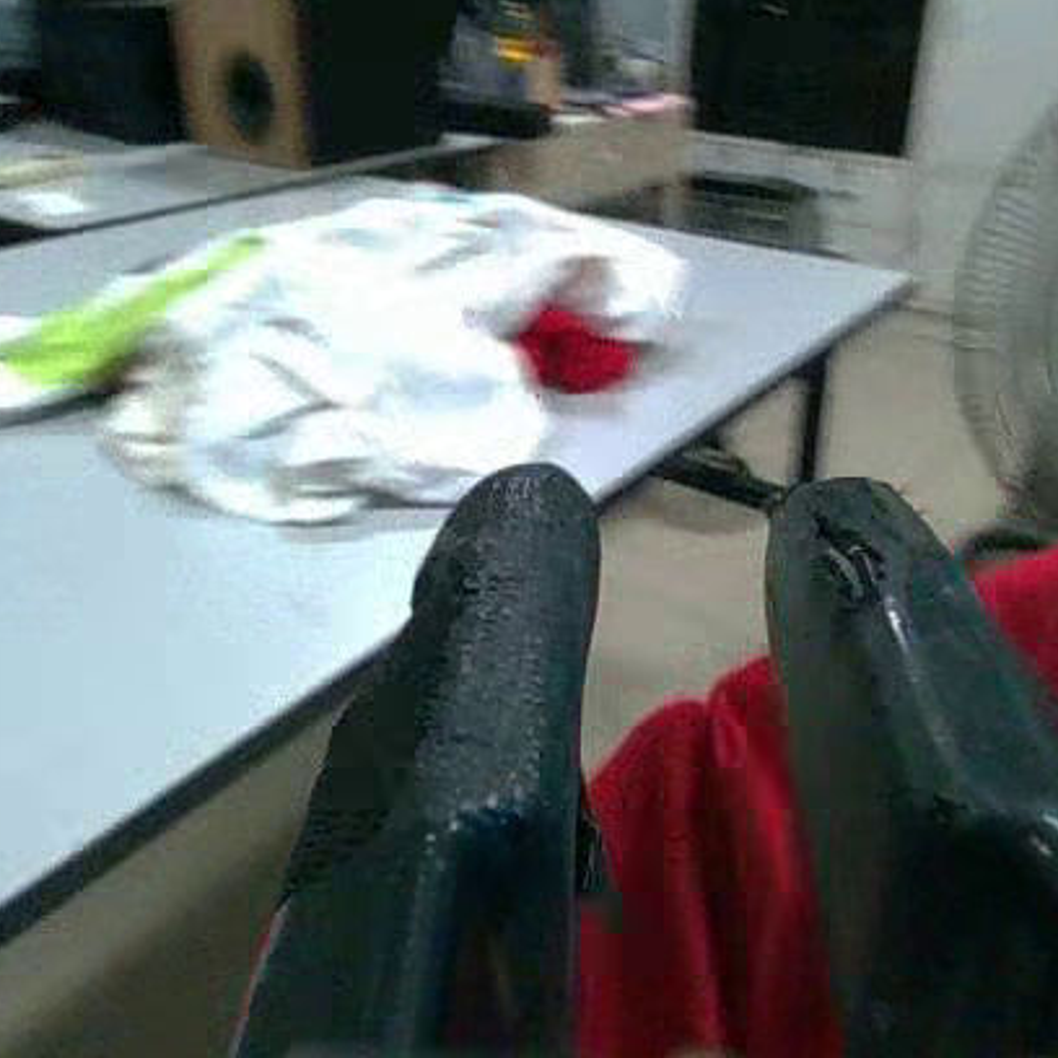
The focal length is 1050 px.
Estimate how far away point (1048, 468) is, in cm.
94.2
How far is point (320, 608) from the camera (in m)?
0.43
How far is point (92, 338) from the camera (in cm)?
64.5
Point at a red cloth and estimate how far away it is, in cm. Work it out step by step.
Position in the image: (571, 356)
Edges: (524, 330), (615, 380)
Apparent size = sqrt((615 - 524)**2 + (380 - 330)**2) = 104 px
True size ~ 6.8 cm
Depth = focal length * true size / apparent size = 1050 * 6.8 / 104 = 68.7 cm
